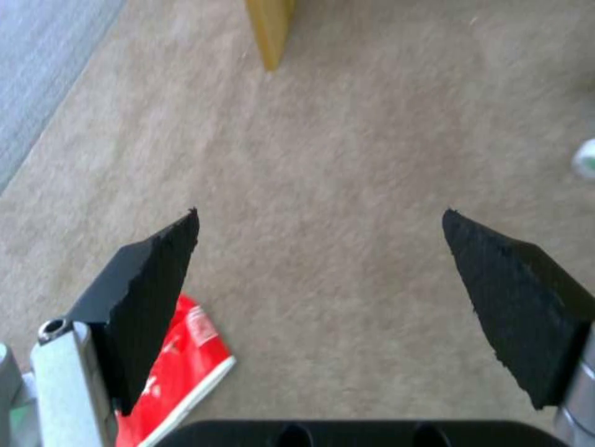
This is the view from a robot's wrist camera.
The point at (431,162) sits 0.40 meters from the camera.
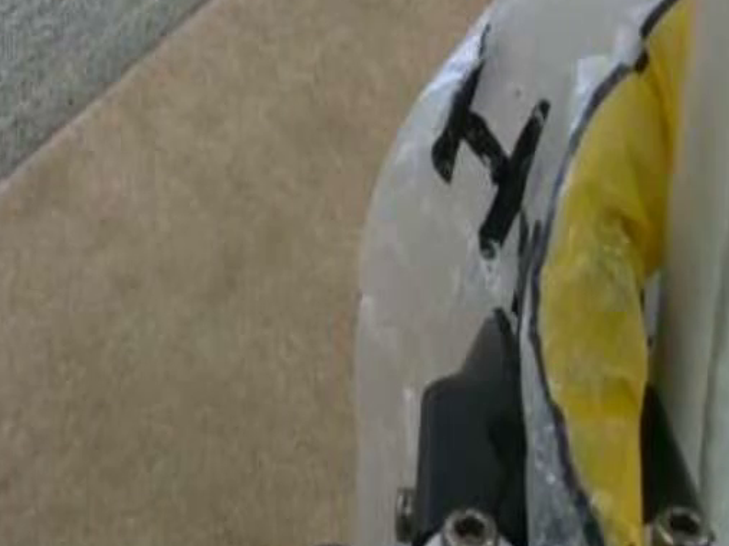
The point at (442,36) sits 0.81 meters from the camera.
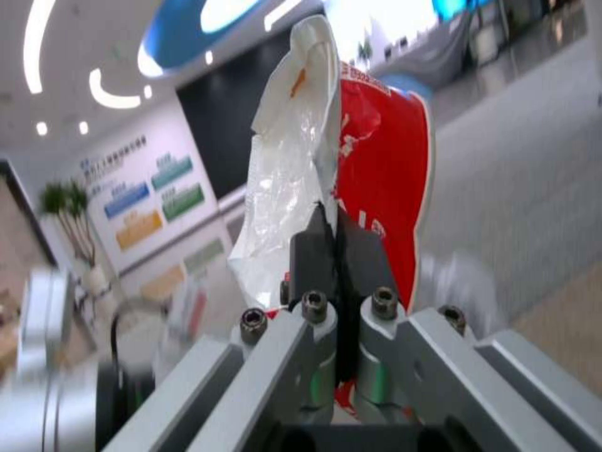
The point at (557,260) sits 0.82 meters from the camera.
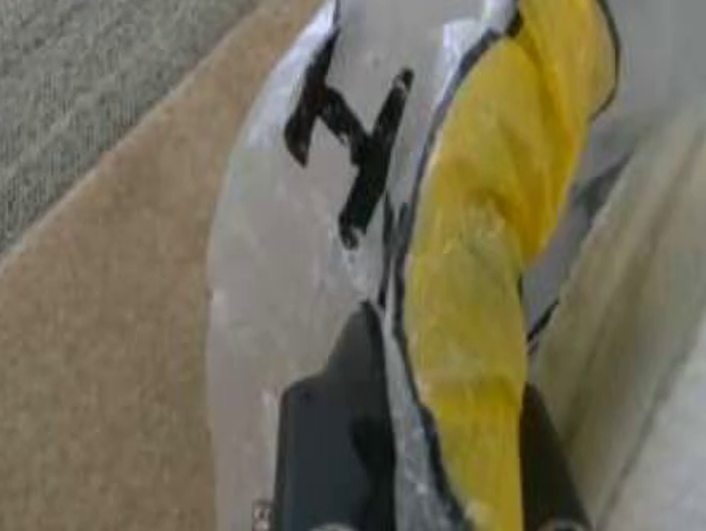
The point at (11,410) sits 0.43 meters from the camera.
